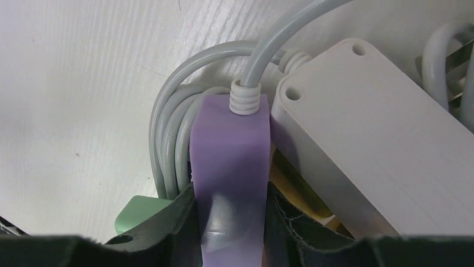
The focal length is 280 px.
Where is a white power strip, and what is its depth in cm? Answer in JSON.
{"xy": [405, 175], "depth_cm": 9.0}
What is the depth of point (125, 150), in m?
0.21
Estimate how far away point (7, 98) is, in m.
0.23
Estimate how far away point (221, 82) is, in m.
0.17
